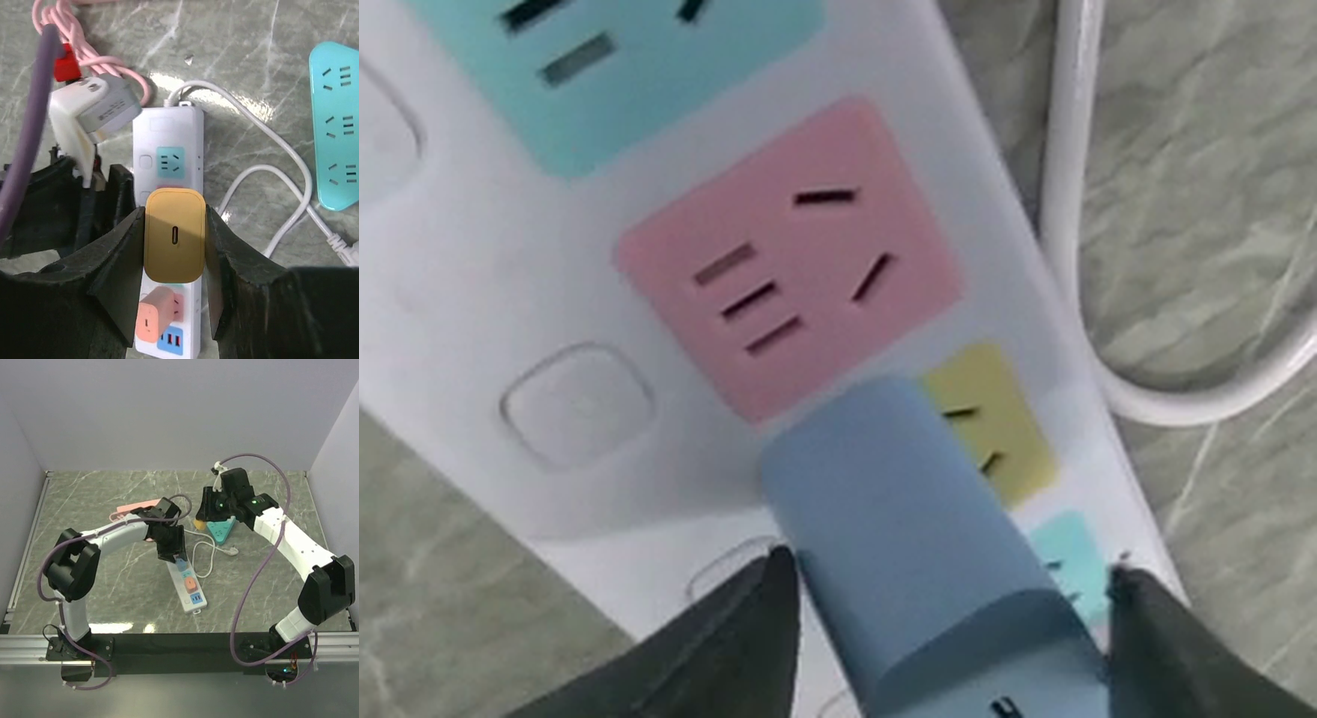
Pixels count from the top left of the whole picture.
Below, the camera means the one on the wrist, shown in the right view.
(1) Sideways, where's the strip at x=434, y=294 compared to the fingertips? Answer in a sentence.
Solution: I'd say 5.4 centimeters to the left.
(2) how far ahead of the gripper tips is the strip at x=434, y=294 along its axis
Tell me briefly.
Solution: 0.9 centimeters forward.
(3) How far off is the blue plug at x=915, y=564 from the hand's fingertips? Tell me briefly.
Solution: About 1.1 centimeters.
